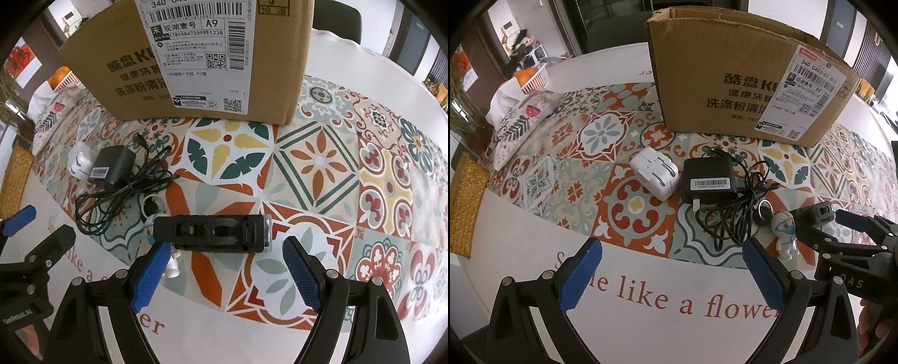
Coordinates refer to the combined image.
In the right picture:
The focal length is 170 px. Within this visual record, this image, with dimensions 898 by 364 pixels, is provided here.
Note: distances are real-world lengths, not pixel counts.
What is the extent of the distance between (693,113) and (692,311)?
21.8cm

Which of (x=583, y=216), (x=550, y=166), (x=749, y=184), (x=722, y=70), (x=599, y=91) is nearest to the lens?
(x=722, y=70)

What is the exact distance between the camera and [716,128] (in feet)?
0.680

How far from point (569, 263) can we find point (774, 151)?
0.833 feet

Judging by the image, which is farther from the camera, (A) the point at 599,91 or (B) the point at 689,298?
(A) the point at 599,91

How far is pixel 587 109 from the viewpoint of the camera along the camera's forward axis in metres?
0.275

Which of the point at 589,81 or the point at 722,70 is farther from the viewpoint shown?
the point at 589,81

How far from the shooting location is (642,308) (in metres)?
0.146

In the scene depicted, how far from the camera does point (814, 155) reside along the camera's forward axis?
19.6cm

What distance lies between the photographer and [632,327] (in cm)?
13.7

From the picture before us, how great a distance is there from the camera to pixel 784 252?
5.50 inches

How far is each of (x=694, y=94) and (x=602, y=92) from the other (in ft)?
0.780

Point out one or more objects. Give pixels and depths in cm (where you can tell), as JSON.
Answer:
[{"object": "open cardboard box", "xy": [744, 92], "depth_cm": 14.5}, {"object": "patterned tissue pouch", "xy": [516, 122]}, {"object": "woven yellow mat", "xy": [464, 207]}, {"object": "small figure keychain", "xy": [786, 232], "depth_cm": 14.0}, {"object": "white charger", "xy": [654, 173], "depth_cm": 15.4}, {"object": "white tablecloth", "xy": [645, 303], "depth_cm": 14.8}]

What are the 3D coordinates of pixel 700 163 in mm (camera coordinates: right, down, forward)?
(29, -28, 172)

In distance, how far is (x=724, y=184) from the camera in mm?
156

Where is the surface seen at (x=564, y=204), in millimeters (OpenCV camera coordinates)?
(-145, 19, 200)

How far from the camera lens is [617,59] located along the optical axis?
1.209ft
